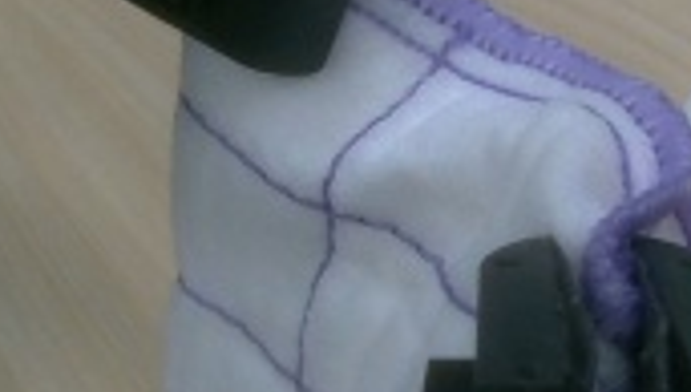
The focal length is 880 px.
I'm wondering how far the cloth @ (x=341, y=252) is from point (x=458, y=317). Measure in centimeters. Number only.
=> 2.9
How far is point (x=333, y=58) to point (x=2, y=381)? Measure in centimeters. Number only.
=> 20.5
Identify whichever of the cloth @ (x=341, y=252) and point (x=119, y=264) lies farther from the camera.
=> point (x=119, y=264)
What's the z-distance of point (x=353, y=147) from the camera? Measure in centimeters. Number only.
=> 13.3
How much depth separates point (x=393, y=212) from point (x=2, y=381)? Measure in centimeters. Number only.
=> 18.0
Would you say point (x=458, y=317) or point (x=333, y=58) is farther from the camera?
=> point (x=333, y=58)
Taking depth into account, what's the distance between point (x=119, y=264) and point (x=353, y=147)? Measure in centimeters. Number only.
=> 20.7
